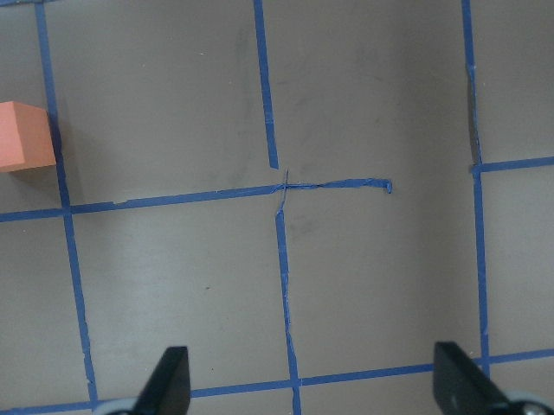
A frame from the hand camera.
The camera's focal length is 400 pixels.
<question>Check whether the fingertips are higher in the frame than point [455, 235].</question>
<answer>no</answer>
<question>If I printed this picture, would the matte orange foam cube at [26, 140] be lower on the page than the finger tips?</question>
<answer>no</answer>
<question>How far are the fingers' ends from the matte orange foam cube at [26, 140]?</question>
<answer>0.38 metres</answer>
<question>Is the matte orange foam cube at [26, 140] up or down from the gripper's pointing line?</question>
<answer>up</answer>
